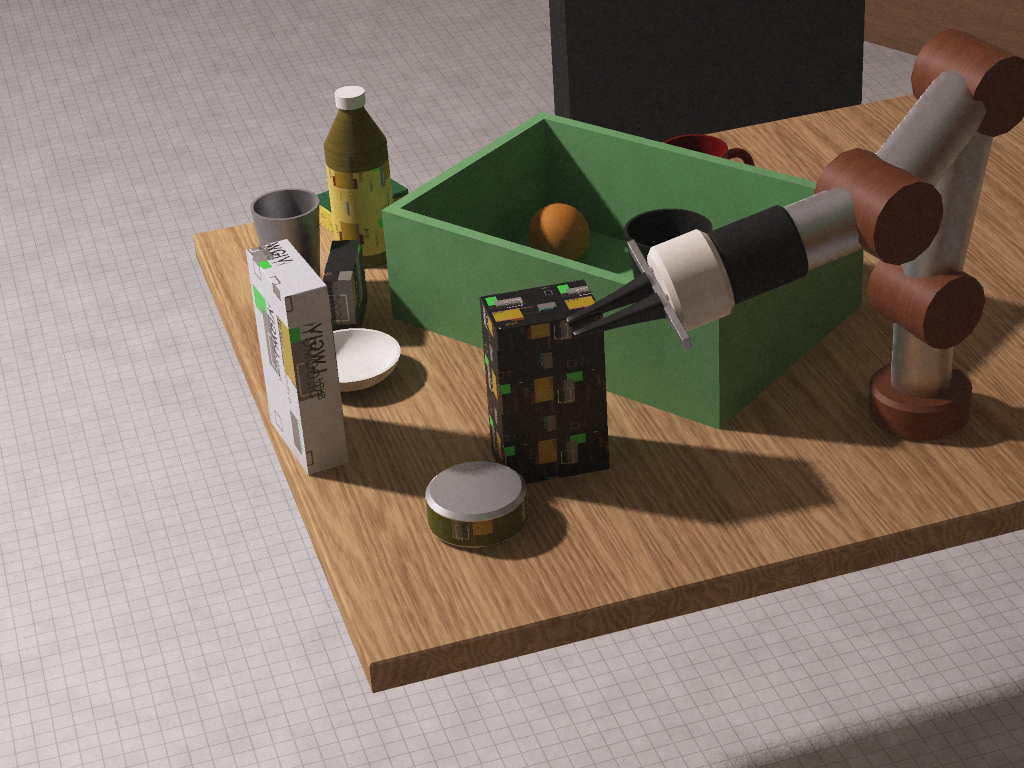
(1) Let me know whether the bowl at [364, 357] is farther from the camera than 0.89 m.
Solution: Yes
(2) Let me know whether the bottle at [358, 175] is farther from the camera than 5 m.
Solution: No
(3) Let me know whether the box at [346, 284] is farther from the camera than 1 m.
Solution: Yes
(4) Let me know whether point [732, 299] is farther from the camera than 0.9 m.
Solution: Yes
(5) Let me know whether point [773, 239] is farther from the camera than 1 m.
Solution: Yes
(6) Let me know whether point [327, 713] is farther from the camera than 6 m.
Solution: No
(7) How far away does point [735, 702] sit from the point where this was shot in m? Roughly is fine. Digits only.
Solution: 2.7
